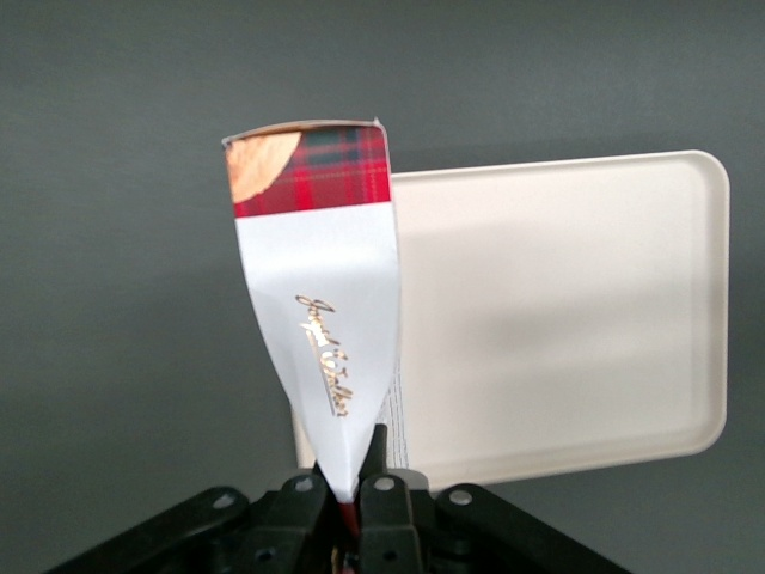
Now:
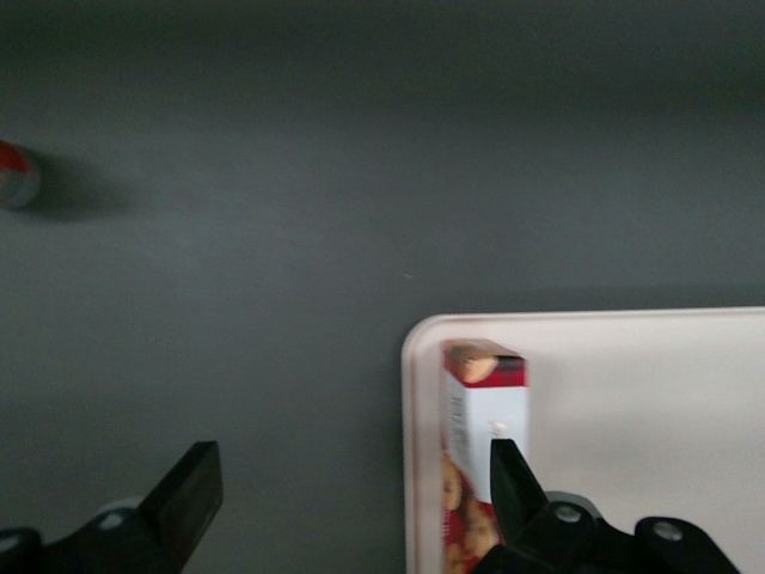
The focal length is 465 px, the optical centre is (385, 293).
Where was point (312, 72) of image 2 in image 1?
out of view
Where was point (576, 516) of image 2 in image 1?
on the gripper
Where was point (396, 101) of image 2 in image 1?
out of view
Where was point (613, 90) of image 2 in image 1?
out of view
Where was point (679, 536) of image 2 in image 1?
on the gripper
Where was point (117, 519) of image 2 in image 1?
on the gripper
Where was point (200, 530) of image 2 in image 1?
on the gripper
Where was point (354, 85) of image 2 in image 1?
out of view
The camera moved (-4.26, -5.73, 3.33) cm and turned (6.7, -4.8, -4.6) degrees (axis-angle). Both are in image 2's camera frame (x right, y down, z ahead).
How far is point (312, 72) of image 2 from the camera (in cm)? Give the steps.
In image 1: out of view, so can't triangulate
Depth by eye ≈ 38.5 cm
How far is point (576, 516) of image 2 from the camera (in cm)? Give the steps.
In image 1: it moves with the camera, so can't triangulate
Depth by eye ≈ 10.2 cm
